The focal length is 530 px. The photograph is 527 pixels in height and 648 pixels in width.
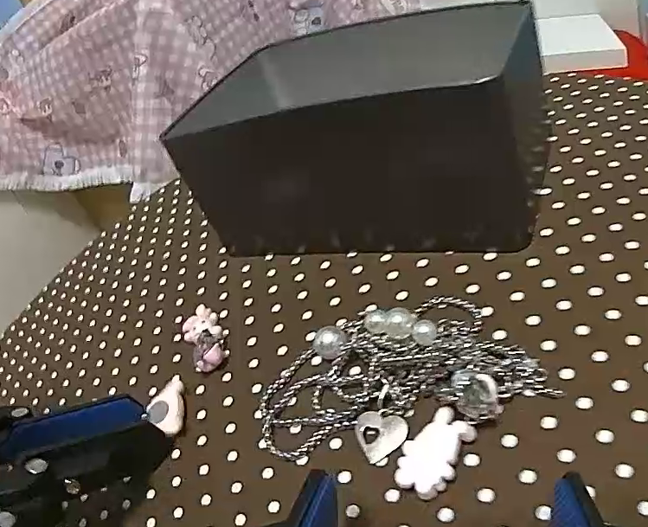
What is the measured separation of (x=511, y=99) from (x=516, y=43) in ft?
0.10

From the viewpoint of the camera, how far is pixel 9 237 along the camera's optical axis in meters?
0.89

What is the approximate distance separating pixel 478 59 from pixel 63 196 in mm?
1046

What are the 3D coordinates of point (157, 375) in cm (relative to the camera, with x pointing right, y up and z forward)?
(-7.1, -4.4, 21.3)

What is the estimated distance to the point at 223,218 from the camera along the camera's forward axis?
237mm

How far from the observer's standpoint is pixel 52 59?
80.8cm

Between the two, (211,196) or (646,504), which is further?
(211,196)

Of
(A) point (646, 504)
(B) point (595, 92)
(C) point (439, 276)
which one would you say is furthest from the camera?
(B) point (595, 92)

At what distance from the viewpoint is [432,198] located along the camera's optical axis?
7.23 inches

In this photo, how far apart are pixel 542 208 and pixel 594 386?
0.284 ft

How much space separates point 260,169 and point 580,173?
5.15 inches

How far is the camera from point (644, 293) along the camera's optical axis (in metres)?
0.15

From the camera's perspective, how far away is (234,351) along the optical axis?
0.669 feet

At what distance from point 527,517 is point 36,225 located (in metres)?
1.05

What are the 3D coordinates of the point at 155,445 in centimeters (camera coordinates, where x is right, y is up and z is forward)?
(-6.2, -6.0, 17.4)

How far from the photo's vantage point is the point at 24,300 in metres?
0.91

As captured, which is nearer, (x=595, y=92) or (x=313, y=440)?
(x=313, y=440)

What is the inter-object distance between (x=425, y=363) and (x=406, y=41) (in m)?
0.13

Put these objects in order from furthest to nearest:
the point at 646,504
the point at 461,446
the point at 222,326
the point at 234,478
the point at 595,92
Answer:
the point at 595,92, the point at 222,326, the point at 234,478, the point at 461,446, the point at 646,504

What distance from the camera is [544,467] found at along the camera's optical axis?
4.82 inches

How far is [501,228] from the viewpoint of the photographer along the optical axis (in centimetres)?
18.1

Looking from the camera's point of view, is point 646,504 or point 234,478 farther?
point 234,478

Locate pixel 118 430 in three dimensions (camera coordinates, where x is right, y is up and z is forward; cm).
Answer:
(-7.2, -5.2, 16.6)
